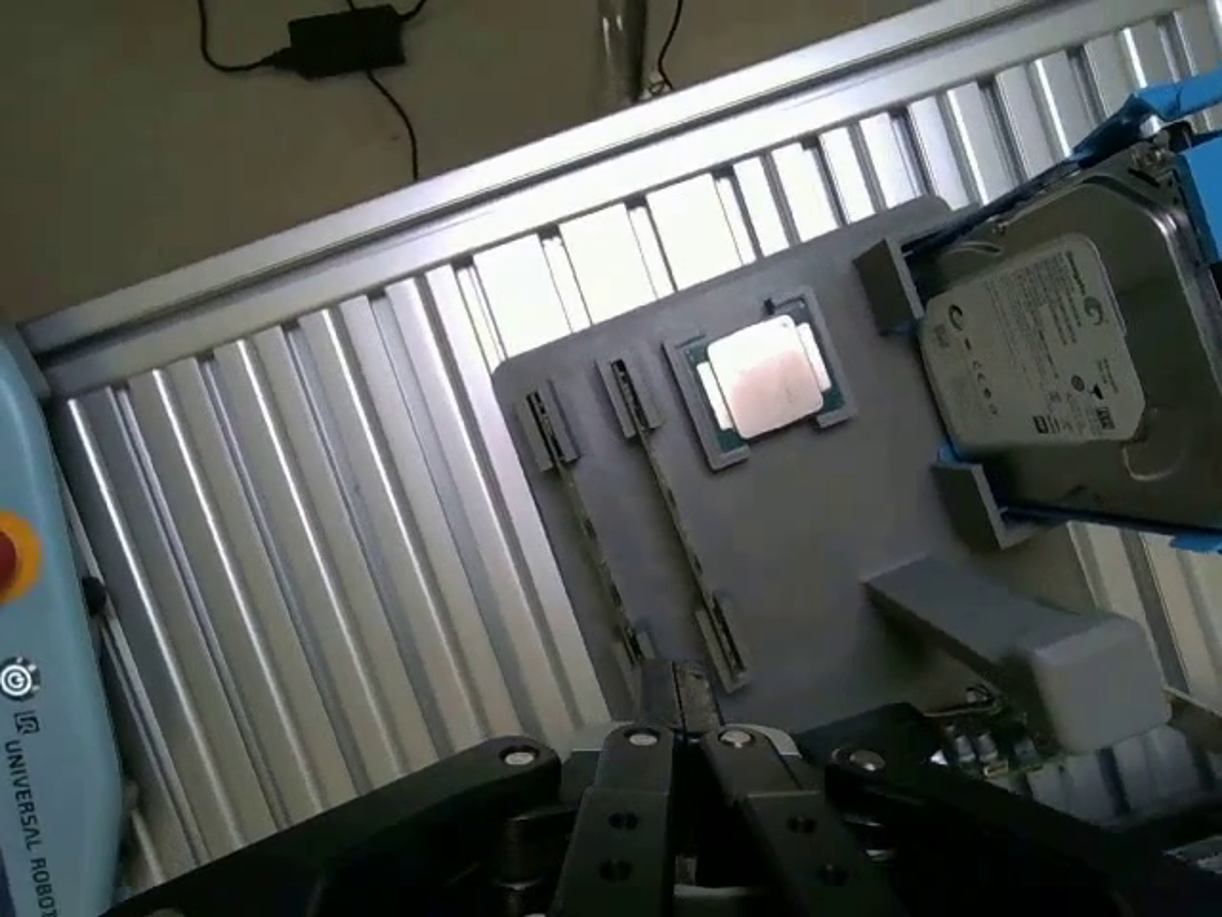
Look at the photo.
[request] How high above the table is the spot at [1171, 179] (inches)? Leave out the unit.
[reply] 6.2
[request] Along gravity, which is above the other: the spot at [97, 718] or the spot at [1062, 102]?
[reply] spot at [97, 718]
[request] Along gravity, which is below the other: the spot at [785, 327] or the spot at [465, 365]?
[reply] spot at [465, 365]
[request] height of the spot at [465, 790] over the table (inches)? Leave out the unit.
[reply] 9.3
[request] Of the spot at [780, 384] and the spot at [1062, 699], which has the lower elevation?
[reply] spot at [780, 384]
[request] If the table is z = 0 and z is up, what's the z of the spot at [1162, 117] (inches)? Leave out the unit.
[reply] 6.4
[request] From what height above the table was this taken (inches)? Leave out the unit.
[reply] 13.0
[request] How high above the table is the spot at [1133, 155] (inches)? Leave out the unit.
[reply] 5.9
